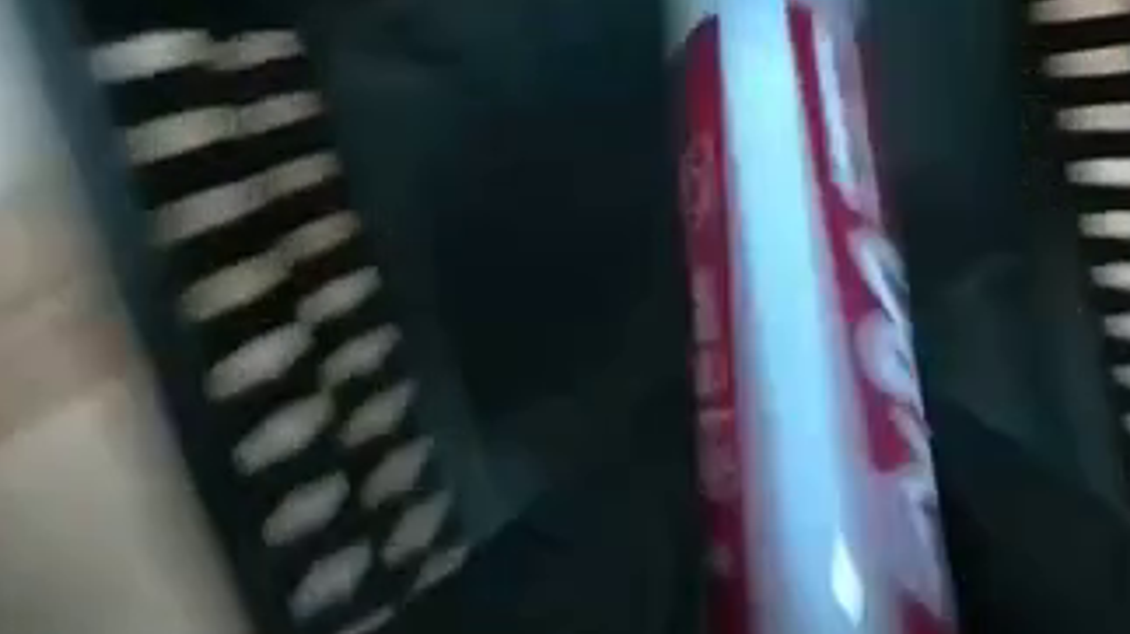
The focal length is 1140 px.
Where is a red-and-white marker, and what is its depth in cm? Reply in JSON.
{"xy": [876, 632], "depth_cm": 6.5}
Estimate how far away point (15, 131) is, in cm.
13.0
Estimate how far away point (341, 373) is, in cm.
12.6
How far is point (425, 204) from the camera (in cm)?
13.9
